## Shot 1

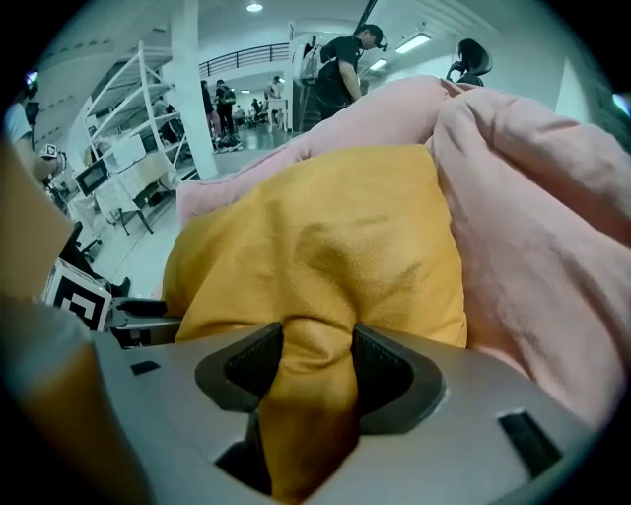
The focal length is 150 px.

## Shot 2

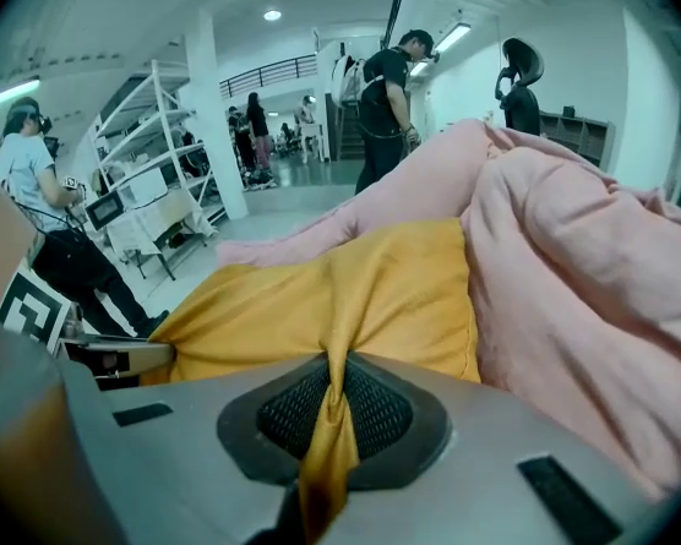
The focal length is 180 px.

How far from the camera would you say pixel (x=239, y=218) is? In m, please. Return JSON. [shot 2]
{"result_m": 2.14}

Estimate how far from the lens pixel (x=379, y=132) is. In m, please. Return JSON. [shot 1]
{"result_m": 0.17}

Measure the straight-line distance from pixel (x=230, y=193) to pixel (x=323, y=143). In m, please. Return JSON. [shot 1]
{"result_m": 0.23}

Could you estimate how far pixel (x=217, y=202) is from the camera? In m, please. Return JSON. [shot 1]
{"result_m": 0.31}

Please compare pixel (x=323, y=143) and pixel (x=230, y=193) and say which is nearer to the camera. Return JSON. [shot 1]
{"result": "pixel (x=323, y=143)"}

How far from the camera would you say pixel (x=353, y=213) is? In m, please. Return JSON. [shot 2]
{"result_m": 0.34}

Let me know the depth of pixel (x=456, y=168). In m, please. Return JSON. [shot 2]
{"result_m": 0.22}

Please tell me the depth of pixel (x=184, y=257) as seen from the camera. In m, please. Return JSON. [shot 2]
{"result_m": 1.57}

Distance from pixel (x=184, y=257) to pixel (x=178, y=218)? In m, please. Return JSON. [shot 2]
{"result_m": 0.48}

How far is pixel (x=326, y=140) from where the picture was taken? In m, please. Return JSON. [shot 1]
{"result_m": 0.22}

